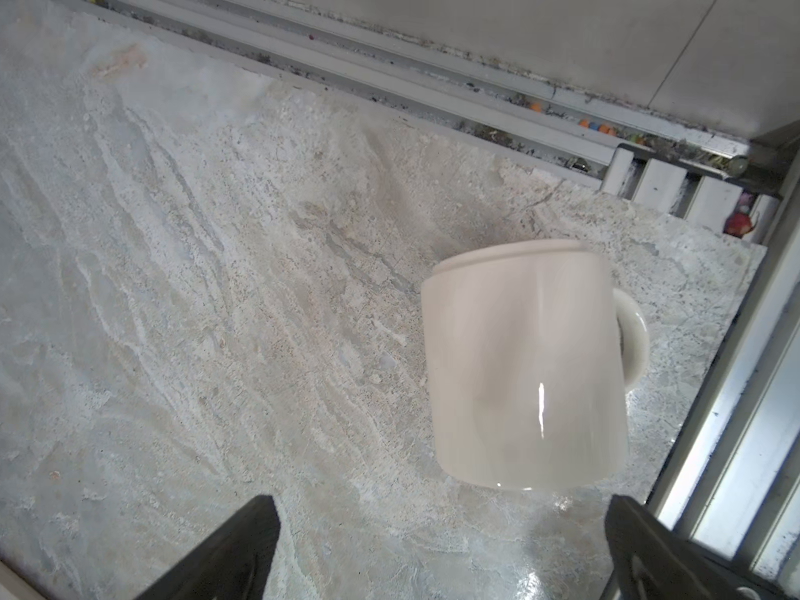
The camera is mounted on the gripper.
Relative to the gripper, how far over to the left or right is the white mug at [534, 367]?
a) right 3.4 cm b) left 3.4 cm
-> a) right 3.4 cm
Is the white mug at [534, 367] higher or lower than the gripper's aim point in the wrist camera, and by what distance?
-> Up 1.6 cm.
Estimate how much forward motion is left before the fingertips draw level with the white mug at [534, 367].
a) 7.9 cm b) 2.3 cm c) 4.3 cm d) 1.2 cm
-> c) 4.3 cm
